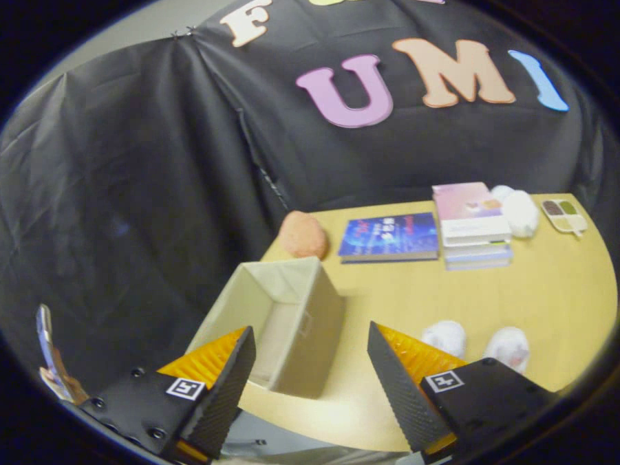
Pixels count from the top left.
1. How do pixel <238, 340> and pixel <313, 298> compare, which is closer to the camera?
Pixel <238, 340> is closest.
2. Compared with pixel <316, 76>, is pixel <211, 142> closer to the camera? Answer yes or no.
No
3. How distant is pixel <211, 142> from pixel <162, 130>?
22.1 centimeters or so.
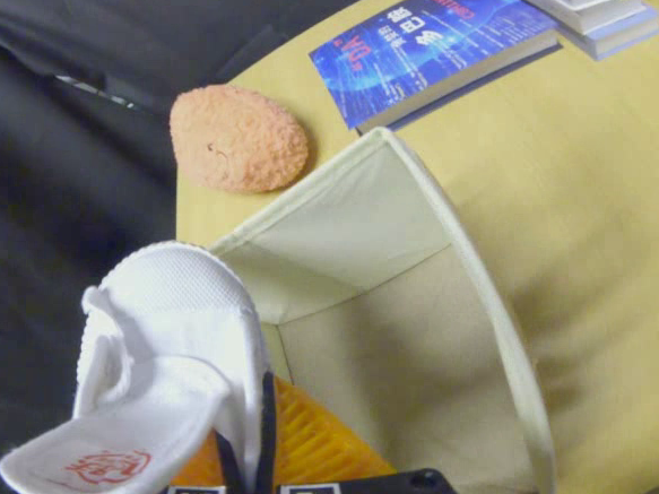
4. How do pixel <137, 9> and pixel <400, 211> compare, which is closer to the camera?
Pixel <400, 211> is closest.
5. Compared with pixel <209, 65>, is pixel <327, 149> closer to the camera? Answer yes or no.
Yes
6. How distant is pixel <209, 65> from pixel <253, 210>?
44.9 centimeters or so.
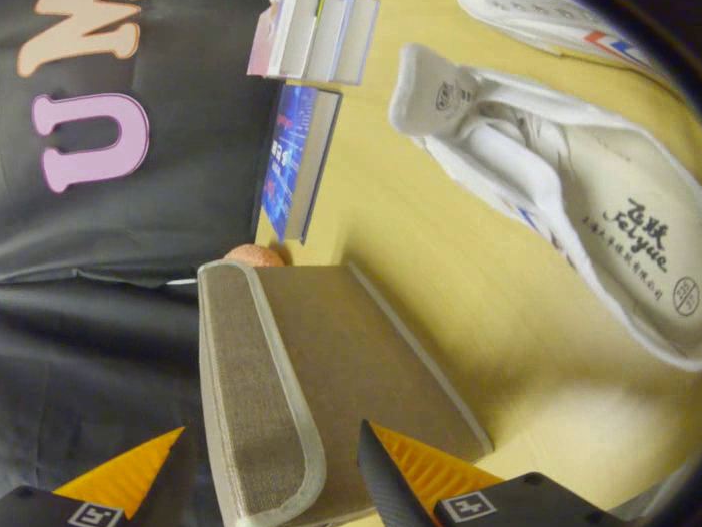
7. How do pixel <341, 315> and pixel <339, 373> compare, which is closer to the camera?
Pixel <339, 373> is closest.
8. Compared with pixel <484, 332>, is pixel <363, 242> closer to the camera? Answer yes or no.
No
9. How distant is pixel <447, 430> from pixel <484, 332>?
8.1 centimeters or so.
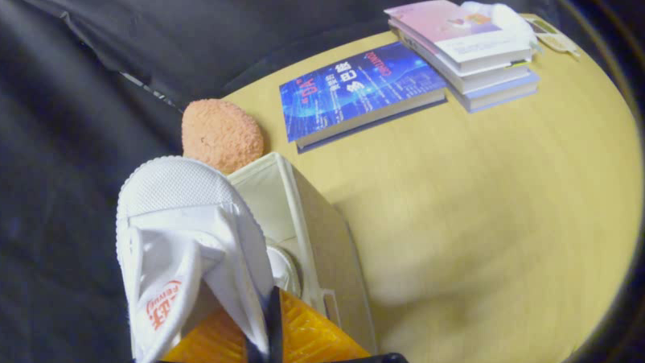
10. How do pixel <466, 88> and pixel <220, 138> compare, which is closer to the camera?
Pixel <466, 88> is closest.
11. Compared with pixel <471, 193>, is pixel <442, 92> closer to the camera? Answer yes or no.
No
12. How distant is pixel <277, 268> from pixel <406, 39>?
50.6 centimeters or so.
